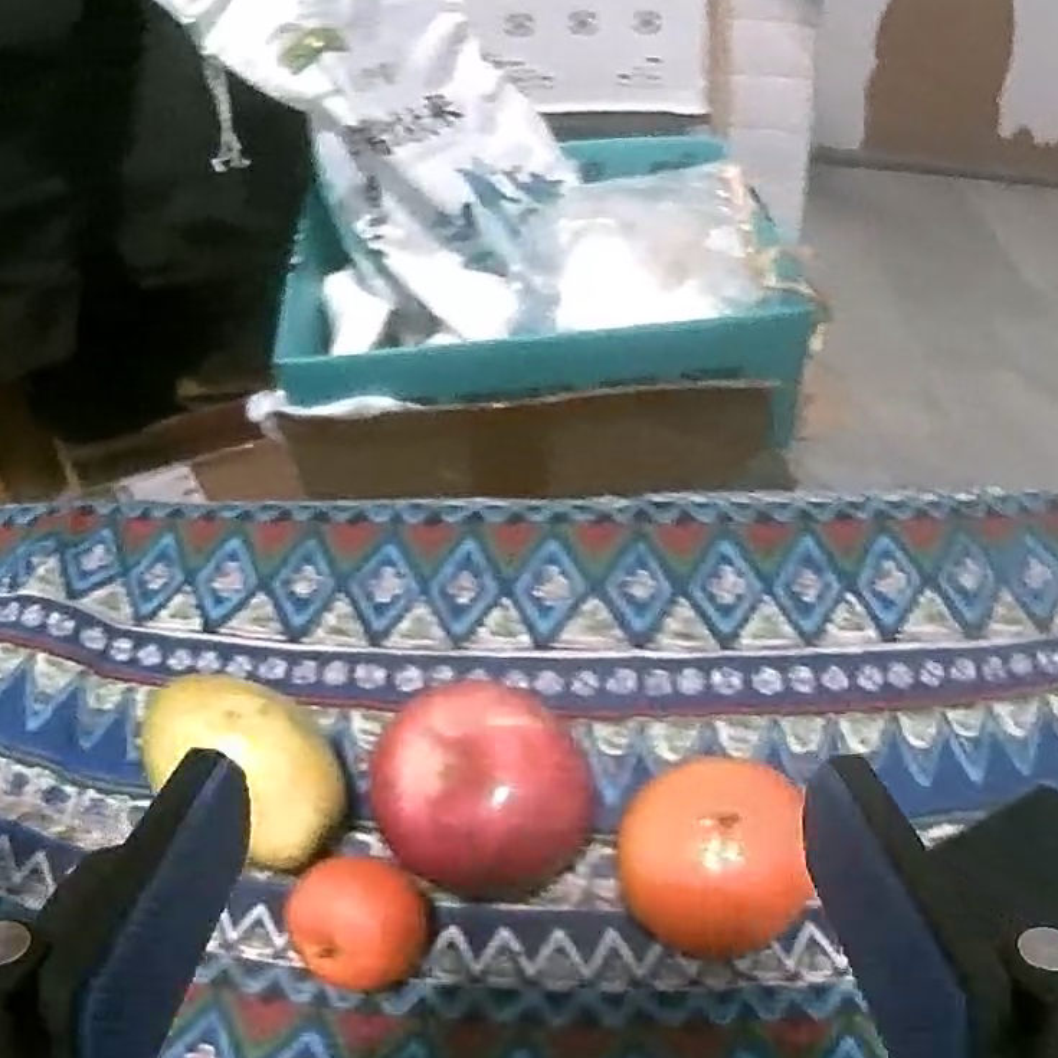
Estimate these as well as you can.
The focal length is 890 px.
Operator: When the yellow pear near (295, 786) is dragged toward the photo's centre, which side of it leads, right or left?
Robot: right
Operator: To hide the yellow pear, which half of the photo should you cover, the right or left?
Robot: left
